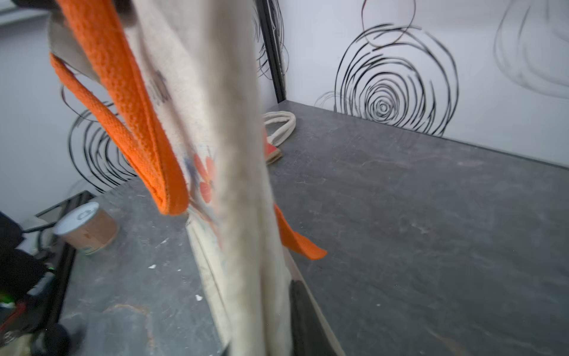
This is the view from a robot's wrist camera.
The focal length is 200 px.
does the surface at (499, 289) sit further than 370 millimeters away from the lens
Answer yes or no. no
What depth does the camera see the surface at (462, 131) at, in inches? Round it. 16 inches
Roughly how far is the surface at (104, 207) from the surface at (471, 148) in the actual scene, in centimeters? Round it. 82 centimeters
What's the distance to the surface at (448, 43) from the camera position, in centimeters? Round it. 37 centimeters
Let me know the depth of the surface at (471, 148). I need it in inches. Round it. 14 inches
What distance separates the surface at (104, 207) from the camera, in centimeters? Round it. 51 centimeters
